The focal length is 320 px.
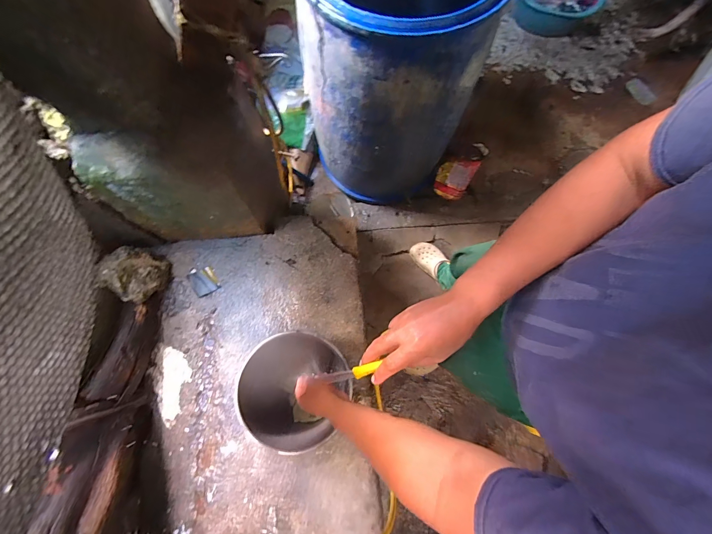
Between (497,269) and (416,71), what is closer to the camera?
(497,269)

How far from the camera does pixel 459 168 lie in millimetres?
1365

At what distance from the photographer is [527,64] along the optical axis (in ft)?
5.716

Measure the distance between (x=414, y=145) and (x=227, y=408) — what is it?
97.6 centimetres

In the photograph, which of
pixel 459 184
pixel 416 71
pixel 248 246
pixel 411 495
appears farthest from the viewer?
pixel 459 184

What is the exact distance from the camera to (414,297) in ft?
4.565

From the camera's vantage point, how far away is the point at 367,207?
1.480 meters

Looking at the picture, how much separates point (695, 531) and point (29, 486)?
61.3 cm

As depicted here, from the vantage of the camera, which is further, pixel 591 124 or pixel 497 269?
pixel 591 124

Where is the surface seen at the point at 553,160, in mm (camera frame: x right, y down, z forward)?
(996, -536, 1617)

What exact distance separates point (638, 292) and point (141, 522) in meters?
1.112

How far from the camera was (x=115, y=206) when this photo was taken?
27.76 inches

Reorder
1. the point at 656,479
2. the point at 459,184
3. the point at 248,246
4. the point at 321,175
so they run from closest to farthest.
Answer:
the point at 656,479, the point at 248,246, the point at 459,184, the point at 321,175

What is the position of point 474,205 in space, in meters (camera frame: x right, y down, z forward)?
(0.561, -0.291, 1.515)

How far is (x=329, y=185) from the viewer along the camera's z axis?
5.158 feet

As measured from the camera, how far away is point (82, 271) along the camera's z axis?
0.446m

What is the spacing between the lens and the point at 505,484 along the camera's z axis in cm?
28.6

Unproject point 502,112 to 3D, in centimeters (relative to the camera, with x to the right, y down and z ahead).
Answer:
(77.3, -81.5, 168.9)

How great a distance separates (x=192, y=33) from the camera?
20.66 inches

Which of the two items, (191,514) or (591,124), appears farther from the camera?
(591,124)

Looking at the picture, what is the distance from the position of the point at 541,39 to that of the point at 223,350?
2.279m

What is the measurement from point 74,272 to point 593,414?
0.607 meters

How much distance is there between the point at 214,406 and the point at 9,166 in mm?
694
